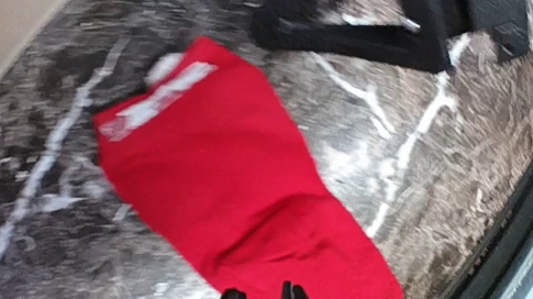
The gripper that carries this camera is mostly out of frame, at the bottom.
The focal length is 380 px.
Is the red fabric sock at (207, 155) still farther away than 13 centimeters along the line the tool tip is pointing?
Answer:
no
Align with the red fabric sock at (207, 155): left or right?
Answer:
left
